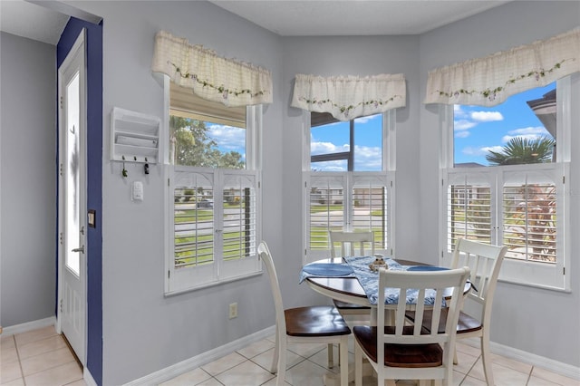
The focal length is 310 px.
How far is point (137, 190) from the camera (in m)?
2.05
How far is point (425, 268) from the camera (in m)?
2.27
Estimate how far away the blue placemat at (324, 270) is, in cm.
220.3
